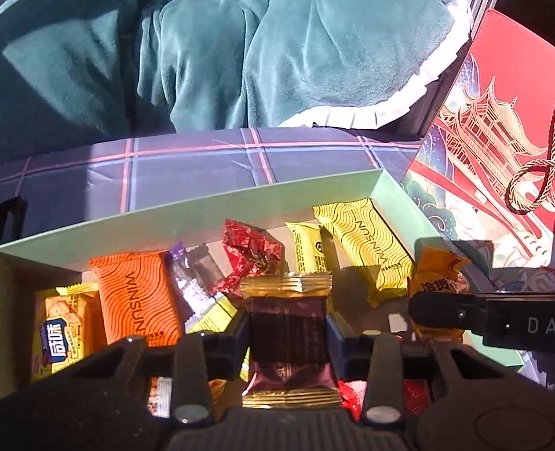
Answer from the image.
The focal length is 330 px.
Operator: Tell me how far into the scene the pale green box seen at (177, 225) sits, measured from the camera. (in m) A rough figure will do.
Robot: 0.27 metres.
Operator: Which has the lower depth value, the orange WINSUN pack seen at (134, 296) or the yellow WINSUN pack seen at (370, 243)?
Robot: The orange WINSUN pack.
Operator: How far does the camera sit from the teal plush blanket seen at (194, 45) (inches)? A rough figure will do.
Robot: 17 inches.
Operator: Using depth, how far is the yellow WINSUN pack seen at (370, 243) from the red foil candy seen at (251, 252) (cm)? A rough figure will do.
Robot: 11 centimetres.
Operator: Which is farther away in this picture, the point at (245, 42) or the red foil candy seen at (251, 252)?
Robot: The point at (245, 42).
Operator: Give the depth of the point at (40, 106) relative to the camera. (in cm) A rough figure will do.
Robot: 34 centimetres.
